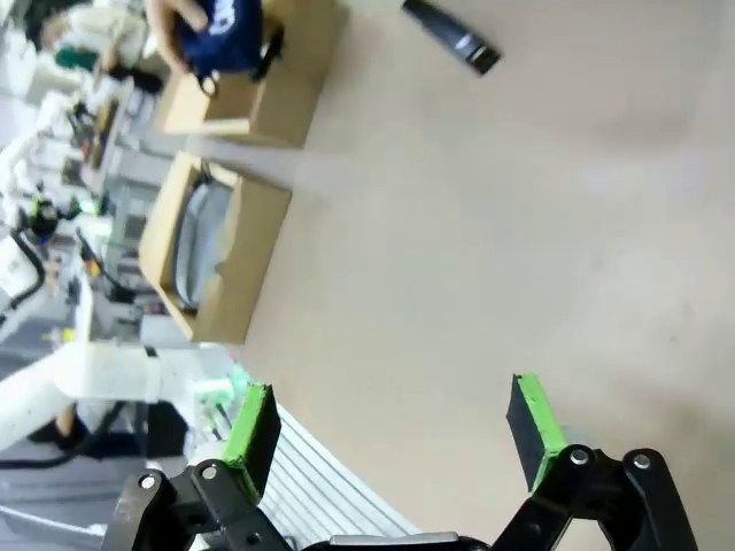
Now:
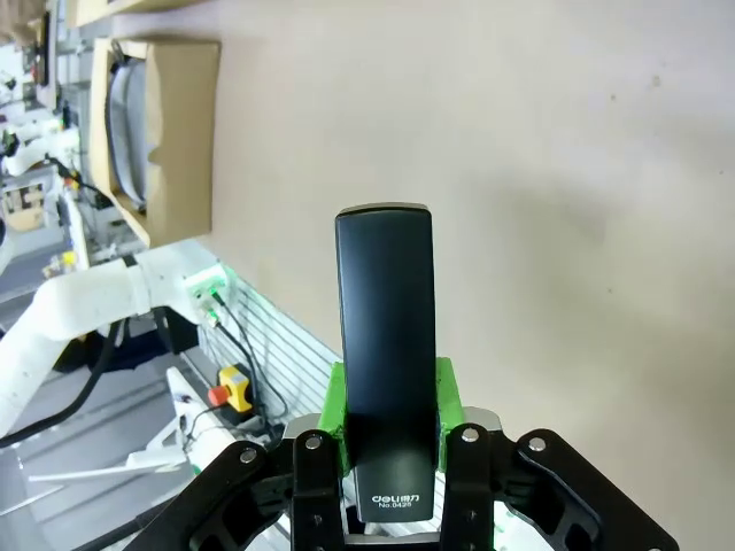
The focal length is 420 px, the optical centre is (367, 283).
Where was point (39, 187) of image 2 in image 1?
[58, 260]
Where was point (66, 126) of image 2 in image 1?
[101, 213]
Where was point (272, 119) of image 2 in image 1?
[323, 264]
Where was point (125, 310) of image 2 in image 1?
[136, 393]
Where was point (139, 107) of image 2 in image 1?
[210, 223]
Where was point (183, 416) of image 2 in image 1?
hidden
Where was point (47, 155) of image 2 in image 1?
[79, 234]
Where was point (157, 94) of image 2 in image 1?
[236, 219]
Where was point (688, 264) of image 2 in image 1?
[609, 387]
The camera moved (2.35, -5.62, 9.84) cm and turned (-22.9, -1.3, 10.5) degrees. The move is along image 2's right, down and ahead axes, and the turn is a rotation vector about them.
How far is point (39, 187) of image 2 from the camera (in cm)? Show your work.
Match in image 1: (58, 260)
Lens distortion: too large to triangulate
Depth ~ 228.7 cm
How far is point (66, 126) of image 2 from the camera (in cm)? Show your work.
Match in image 1: (101, 213)
Lens distortion: too large to triangulate
Depth ~ 188.7 cm
